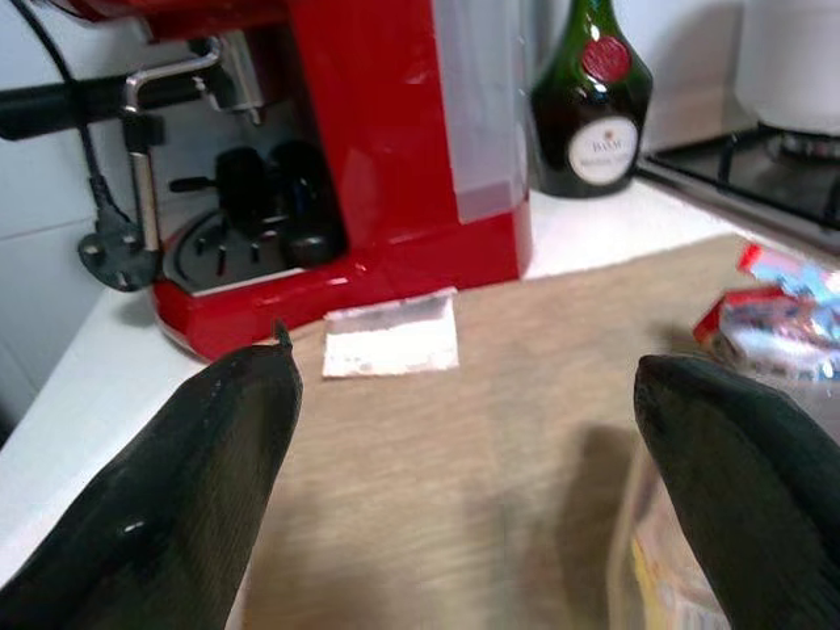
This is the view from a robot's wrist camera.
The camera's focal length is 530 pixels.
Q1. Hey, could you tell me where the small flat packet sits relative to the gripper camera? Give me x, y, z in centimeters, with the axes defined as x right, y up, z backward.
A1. (-1.6, -1.1, -30.0)

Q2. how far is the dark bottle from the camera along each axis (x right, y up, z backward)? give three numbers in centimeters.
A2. (14.6, 17.2, -41.3)

